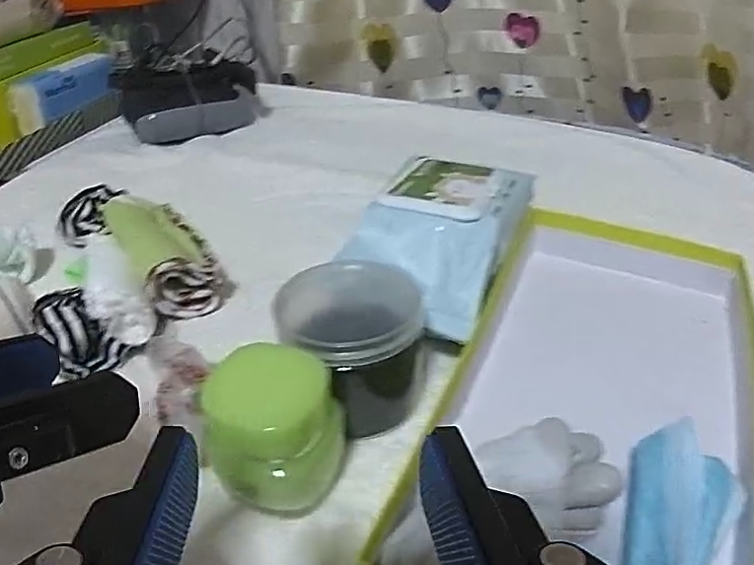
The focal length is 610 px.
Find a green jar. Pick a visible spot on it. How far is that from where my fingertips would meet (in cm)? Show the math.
Where the fingertips would meet: at (307, 457), depth ≈ 12.9 cm
Green jar: at (270, 419), depth ≈ 22.4 cm
Ahead = object depth - fingertip depth = 22.4 - 12.9 = 9.5 cm
Right of the fingertips ≈ -1.3 cm
Down from the fingertips ≈ 1.2 cm
Distance = sqrt(ahead^2 + right^2 + down^2) = sqrt(9.5^2 + (-1.3)^2 + 1.2^2) = 9.7 cm
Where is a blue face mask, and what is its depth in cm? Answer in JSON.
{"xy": [688, 499], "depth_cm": 18.8}
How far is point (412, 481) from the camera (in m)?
0.230
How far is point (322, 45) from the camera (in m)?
0.794
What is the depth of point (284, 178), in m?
0.537
